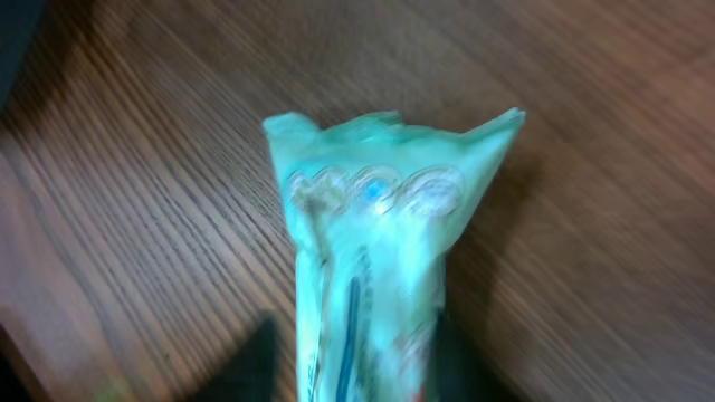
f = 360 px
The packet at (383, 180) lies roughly 1.6 inches from the fingertips.
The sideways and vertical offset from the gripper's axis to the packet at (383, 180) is 0.3 inches right and 1.4 inches up.
